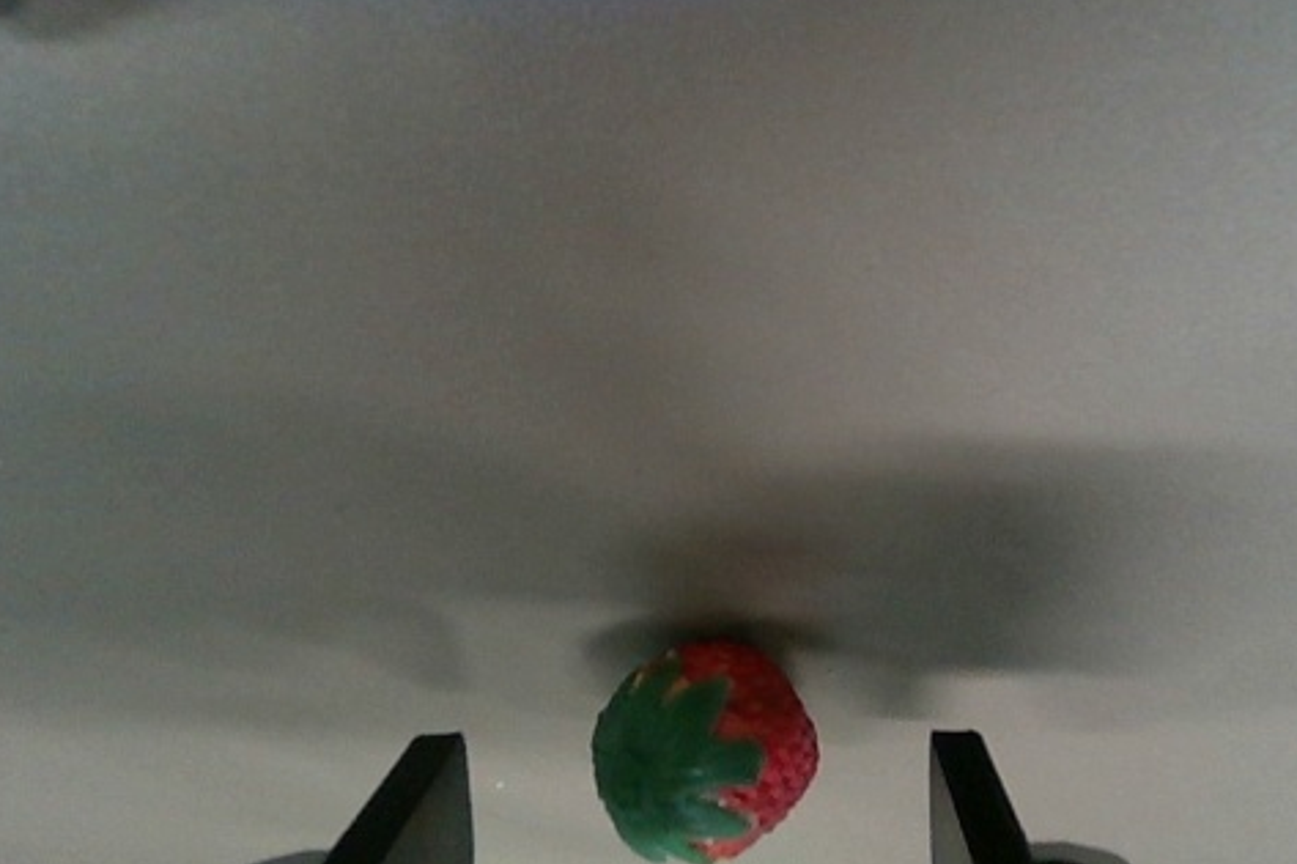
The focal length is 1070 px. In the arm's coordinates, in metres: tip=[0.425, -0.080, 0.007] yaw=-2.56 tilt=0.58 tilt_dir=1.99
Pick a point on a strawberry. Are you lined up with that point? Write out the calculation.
Strawberry: at (703, 752)
Going straight down, the gripper lands at: (699, 771)
Gap right in the image ≈ 0.003 m
Gap up in the image ≈ 0.015 m
Image right, in the arm's axes = (cos(yaw), sin(yaw)) = (cos(-2.56), sin(-2.56)) = (-0.836, -0.549)
Image up, in the arm's axes = (-sin(yaw), cos(yaw)) = (0.549, -0.836)
Move = gap right × image right + gap up × image up = 0.003 × (-0.836, -0.549) + 0.015 × (0.549, -0.836) = (0.006, -0.014) m
Goal = tip + move = (0.425, -0.080) + (0.006, -0.014) = (0.431, -0.094) m
Distance to move = √(0.006² + (-0.014)²) = 0.015 m
Lined up (within 0.02 m)? 0.015 < 0.02, so yes
